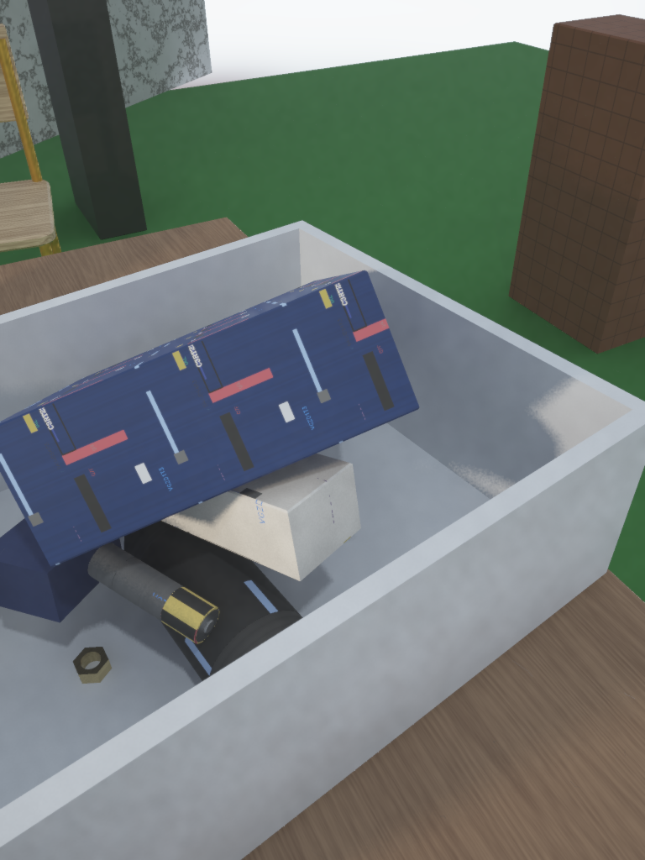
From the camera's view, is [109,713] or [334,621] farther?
[109,713]

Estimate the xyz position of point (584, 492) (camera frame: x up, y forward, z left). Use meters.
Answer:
(-0.029, 0.337, -0.123)

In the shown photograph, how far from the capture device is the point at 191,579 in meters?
0.353

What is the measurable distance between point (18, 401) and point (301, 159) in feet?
10.899

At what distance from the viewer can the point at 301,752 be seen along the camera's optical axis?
0.949 feet

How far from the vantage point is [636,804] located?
32.3 cm

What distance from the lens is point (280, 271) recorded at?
1.754 ft

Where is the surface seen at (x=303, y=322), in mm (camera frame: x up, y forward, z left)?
(44, 293, 8)

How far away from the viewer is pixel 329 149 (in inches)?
142.55

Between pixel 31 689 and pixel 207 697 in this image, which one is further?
pixel 31 689

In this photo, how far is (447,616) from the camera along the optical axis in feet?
1.021

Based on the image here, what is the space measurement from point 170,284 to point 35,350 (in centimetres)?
9.7

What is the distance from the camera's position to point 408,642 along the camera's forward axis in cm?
30.0

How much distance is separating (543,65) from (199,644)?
218.37 inches

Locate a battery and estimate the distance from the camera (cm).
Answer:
(154, 592), 32.6 cm

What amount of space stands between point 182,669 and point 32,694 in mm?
76

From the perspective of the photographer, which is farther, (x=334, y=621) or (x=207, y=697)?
(x=334, y=621)

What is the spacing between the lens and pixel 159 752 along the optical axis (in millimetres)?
225
